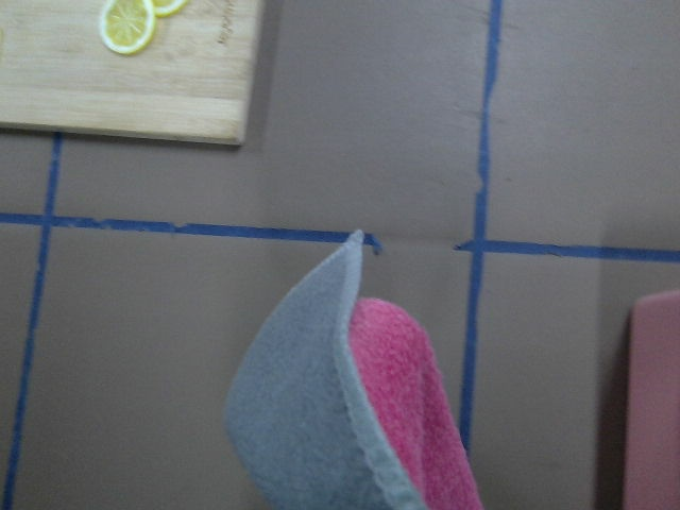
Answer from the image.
How far from the camera would you say the surface at (326, 140) is? Use a full sentence.
Answer:
From the viewpoint of this photo, the surface at (326, 140) is 0.434 m away.
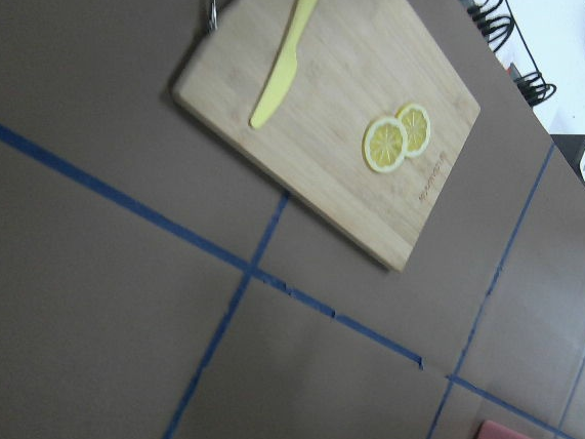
How far from the camera would you say the surface at (82, 242) is? Use a full sentence.
Answer:
From the viewpoint of this photo, the surface at (82, 242) is 0.378 m away.
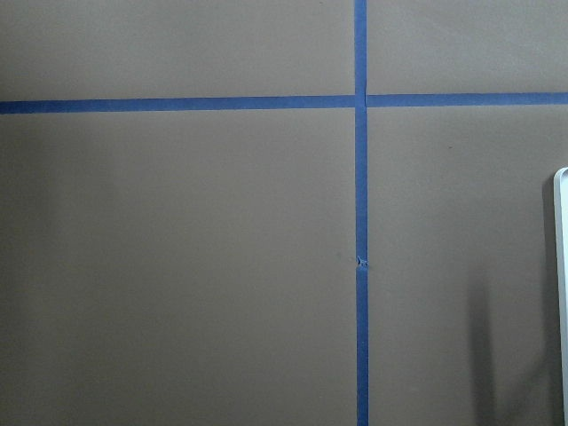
How far from the camera would you say the surface at (27, 37) is? Use a full sentence.
Answer:
From the viewpoint of this photo, the surface at (27, 37) is 0.327 m away.
